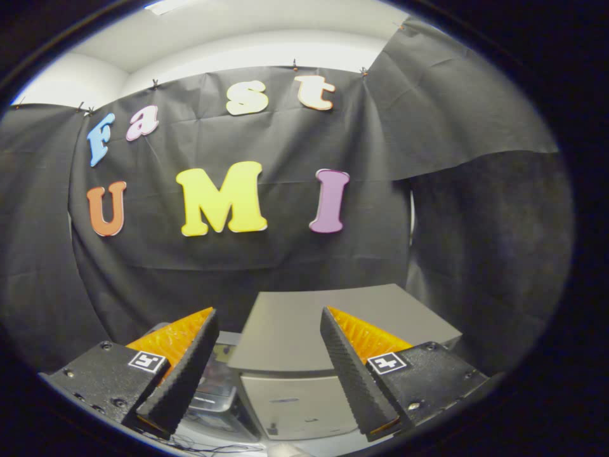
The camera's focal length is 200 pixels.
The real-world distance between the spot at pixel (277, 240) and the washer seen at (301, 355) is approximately 61.0 cm.
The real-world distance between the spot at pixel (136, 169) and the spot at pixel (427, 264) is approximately 136.4 cm.
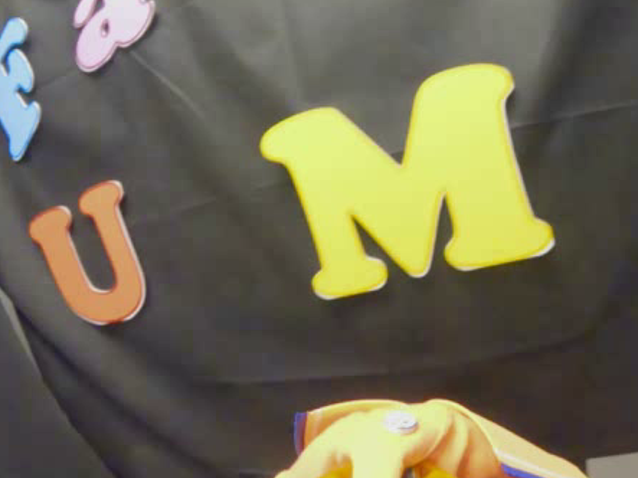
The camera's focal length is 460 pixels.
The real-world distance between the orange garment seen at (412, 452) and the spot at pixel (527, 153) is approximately 55.1 cm.
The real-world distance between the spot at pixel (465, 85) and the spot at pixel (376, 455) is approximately 56.0 cm.
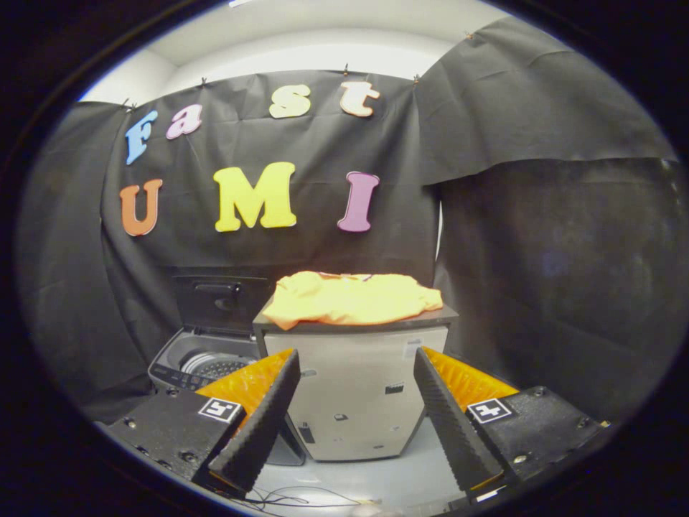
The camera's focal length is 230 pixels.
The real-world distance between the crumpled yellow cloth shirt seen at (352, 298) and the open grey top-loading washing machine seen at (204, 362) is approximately 64.8 cm.
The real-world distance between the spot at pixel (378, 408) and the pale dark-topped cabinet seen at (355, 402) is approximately 7.4 cm.
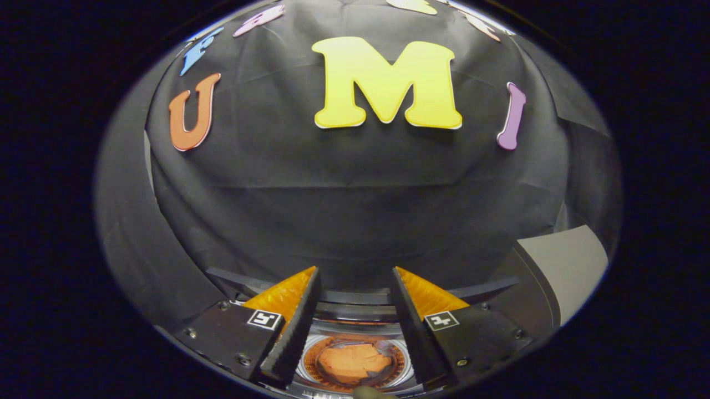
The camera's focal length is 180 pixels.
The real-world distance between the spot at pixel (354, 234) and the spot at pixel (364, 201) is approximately 14.5 cm.
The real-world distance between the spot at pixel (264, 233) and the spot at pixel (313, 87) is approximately 55.6 cm.
